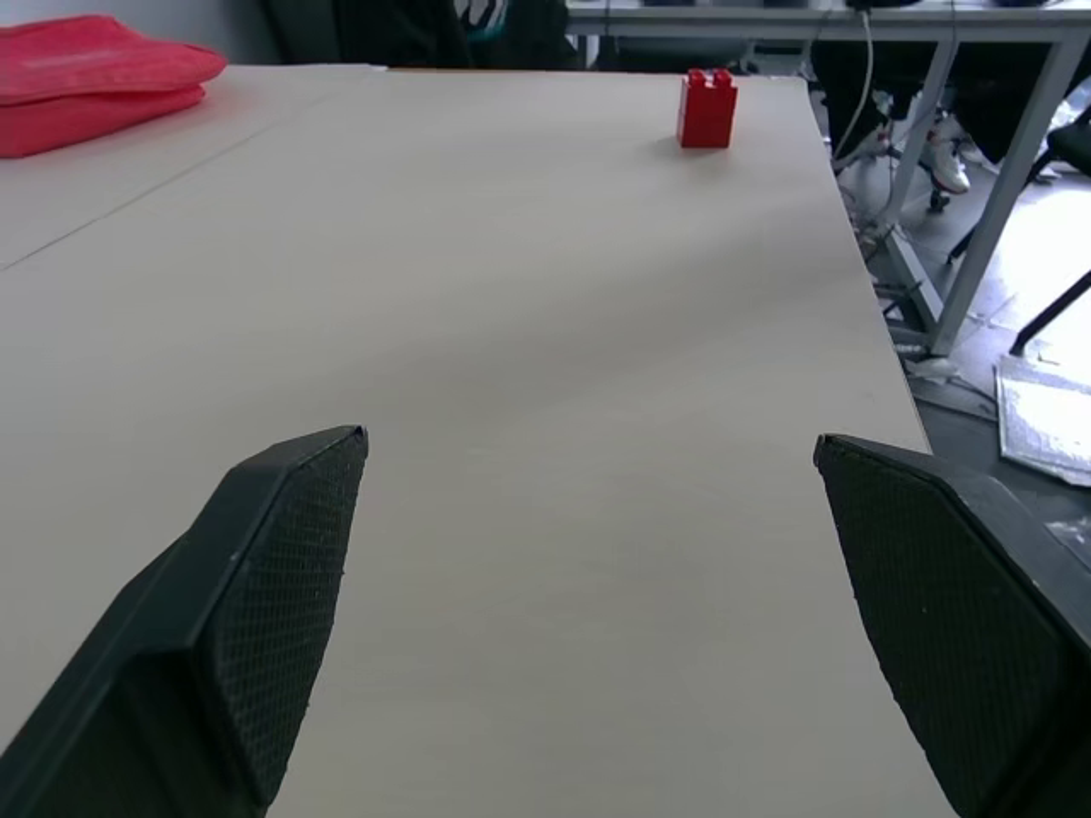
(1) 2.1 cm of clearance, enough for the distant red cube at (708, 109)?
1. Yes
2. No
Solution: 2
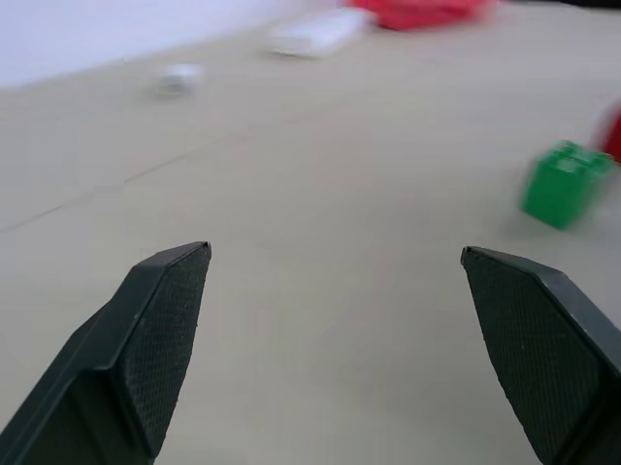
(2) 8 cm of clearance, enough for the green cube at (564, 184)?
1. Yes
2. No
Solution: 1
